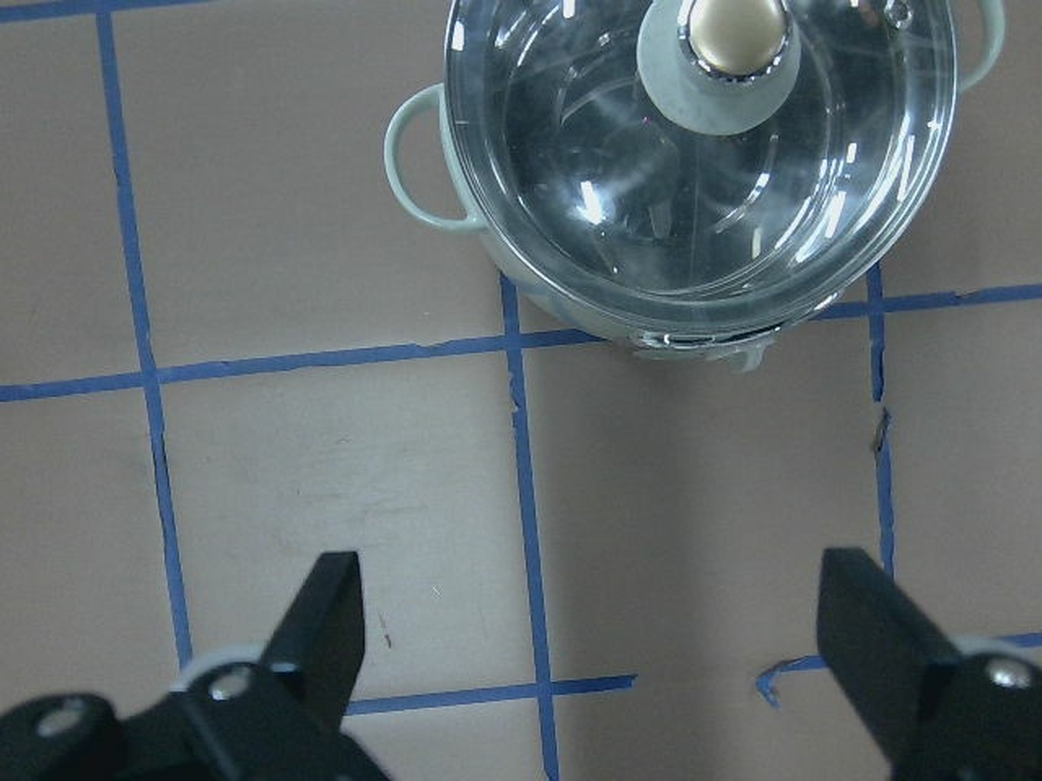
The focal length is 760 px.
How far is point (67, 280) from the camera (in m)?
0.489
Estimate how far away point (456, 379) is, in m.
0.498
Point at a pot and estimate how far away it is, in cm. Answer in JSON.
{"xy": [681, 171], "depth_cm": 44.8}
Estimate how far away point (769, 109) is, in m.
0.318
